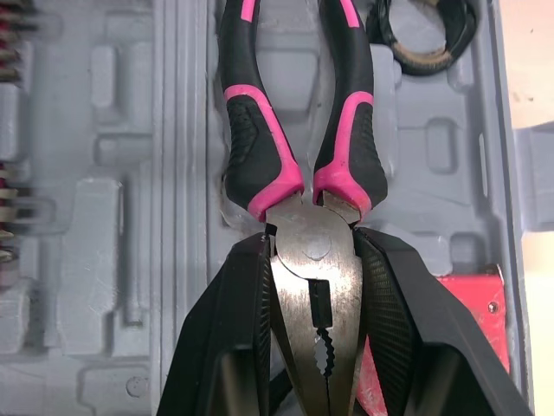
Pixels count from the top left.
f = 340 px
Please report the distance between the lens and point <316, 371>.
Roughly 8.0 cm.

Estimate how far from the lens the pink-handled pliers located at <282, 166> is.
Roughly 9.4 cm.

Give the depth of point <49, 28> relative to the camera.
Roughly 13.5 cm.

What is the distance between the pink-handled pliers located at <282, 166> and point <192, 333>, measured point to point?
Roughly 4.9 cm.

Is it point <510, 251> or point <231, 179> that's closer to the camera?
Point <231, 179>.

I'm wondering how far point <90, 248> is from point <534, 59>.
Roughly 20.3 cm.

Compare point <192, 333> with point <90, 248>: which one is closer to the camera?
Point <192, 333>.

